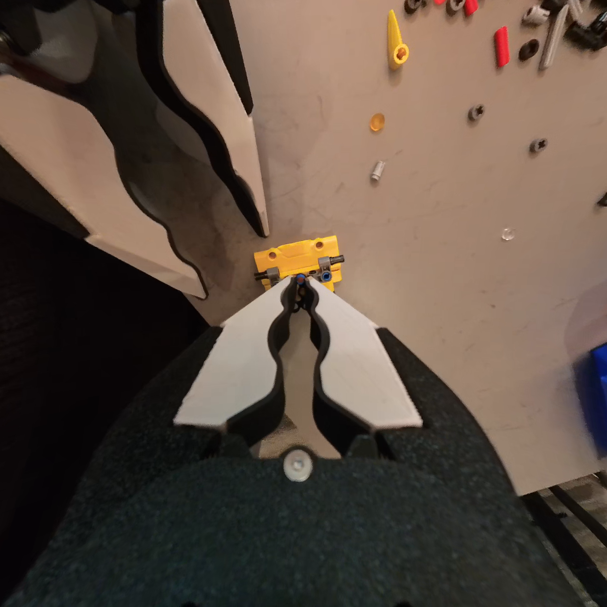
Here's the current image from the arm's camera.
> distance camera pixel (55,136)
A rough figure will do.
Approximately 7 cm.
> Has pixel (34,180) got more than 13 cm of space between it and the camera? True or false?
False
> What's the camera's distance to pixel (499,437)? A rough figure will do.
Somewhere near 27 cm.
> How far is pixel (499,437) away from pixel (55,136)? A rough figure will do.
It's about 39 cm.
